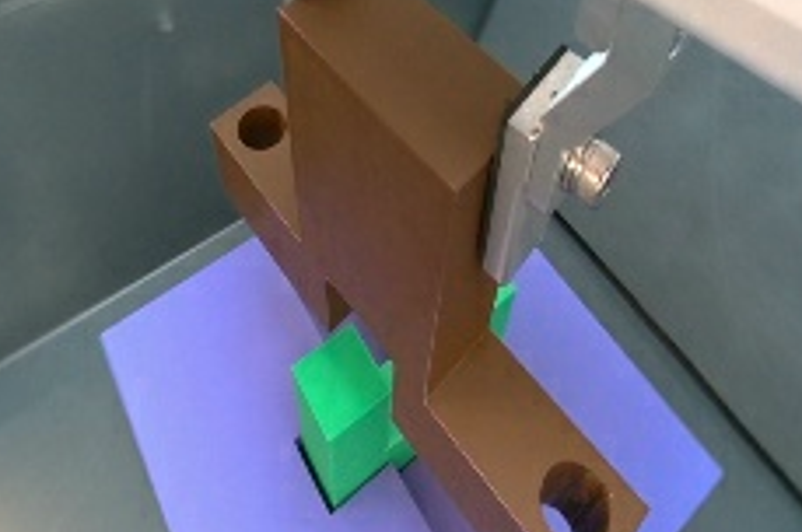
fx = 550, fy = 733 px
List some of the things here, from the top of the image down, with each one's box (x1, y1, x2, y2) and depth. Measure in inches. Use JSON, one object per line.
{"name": "green block", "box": [490, 284, 515, 340], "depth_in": 9.6}
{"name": "green block", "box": [294, 326, 392, 508], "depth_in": 8.6}
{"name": "green block", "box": [382, 360, 417, 469], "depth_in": 10.6}

